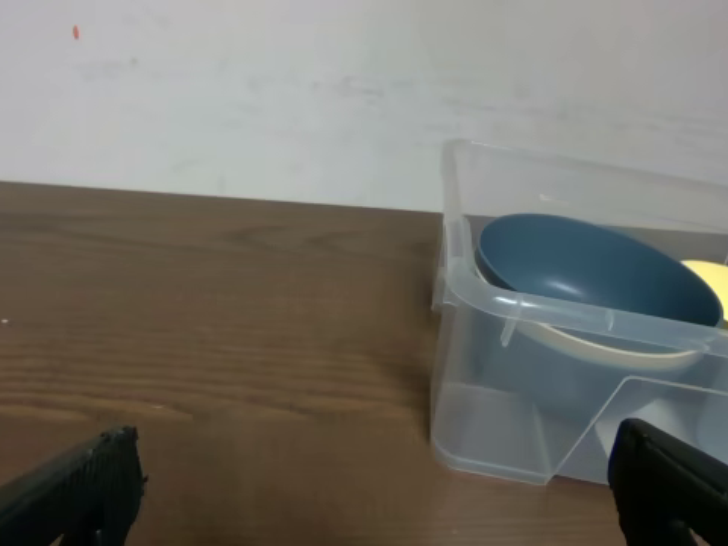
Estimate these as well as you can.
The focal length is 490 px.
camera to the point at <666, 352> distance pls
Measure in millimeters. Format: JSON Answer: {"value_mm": 224}
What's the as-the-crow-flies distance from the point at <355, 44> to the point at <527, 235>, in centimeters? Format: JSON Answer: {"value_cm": 28.4}
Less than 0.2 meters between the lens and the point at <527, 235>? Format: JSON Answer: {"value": false}
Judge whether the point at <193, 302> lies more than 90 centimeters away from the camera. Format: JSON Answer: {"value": false}
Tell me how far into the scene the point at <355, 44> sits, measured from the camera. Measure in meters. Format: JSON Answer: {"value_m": 0.531}
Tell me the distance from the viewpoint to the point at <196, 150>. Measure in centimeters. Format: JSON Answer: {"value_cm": 57.1}
